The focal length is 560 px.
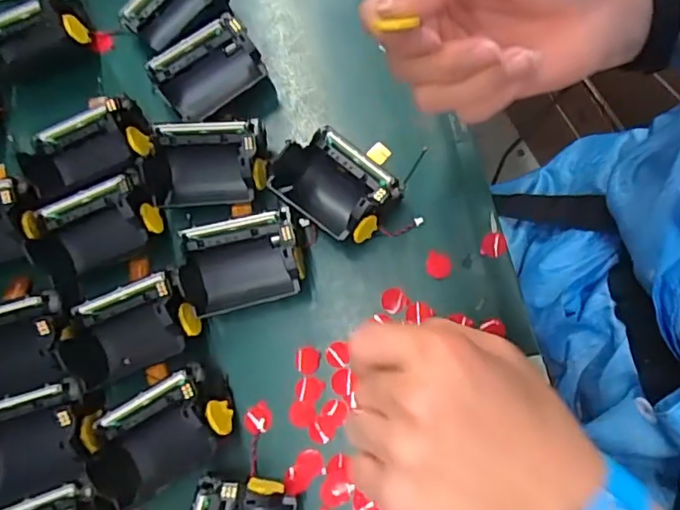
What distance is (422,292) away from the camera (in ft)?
1.171

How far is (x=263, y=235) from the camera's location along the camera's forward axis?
0.361m

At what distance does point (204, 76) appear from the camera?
40.1 centimetres

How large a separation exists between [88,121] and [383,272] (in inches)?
8.61

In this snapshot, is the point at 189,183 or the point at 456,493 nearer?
the point at 456,493

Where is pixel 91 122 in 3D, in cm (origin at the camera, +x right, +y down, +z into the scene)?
(-16.0, -8.8, 39.5)

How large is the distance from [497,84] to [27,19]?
0.349 m

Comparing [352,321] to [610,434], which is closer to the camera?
[352,321]

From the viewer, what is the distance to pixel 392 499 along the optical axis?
222mm

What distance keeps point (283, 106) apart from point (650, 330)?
0.305 m

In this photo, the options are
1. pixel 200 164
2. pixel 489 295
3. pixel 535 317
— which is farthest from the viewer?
pixel 535 317

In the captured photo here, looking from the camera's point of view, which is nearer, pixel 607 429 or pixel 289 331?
pixel 289 331

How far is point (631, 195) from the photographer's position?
0.355 meters

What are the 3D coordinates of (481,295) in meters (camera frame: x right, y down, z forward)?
(0.093, 0.026, 0.352)

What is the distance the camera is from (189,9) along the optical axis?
16.70 inches

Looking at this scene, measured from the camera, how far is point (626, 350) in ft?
1.271

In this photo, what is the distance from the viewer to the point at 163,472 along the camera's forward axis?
0.340 m

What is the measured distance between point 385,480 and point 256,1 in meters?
0.354

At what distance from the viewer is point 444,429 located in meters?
0.214

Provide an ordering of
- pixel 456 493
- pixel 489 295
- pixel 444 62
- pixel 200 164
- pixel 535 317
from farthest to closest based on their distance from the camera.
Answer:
pixel 535 317 → pixel 200 164 → pixel 489 295 → pixel 444 62 → pixel 456 493

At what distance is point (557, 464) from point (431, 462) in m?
0.051

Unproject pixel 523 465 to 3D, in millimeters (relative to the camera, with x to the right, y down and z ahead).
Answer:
(73, 82, 215)

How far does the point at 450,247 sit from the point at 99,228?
0.227m
